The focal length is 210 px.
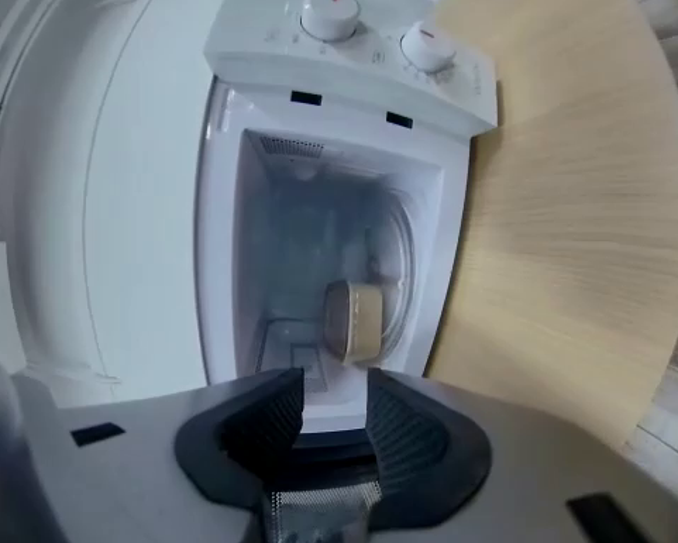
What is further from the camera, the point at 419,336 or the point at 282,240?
the point at 282,240

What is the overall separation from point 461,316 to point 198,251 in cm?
25.5

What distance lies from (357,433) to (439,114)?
1.080 ft

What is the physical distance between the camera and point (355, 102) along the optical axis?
5.49 inches

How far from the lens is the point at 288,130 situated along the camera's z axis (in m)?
0.140

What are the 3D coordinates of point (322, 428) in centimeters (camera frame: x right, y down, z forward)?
(-1.9, 17.9, 21.3)

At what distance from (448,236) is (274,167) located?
0.212 meters

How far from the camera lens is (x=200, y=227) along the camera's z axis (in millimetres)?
141

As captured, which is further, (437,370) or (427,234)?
(437,370)

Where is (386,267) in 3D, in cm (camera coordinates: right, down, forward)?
(6.3, -0.5, 27.5)

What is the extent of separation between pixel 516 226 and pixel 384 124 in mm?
139

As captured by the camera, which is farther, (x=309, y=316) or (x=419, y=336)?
(x=309, y=316)

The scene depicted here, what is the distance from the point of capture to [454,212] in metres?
0.186

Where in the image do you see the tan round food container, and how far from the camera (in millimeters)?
(355, 323), 259 millimeters

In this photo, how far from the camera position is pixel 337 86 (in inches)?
4.97

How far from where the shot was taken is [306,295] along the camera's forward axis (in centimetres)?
45.0

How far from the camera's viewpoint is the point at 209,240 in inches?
5.74

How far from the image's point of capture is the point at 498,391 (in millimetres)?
149
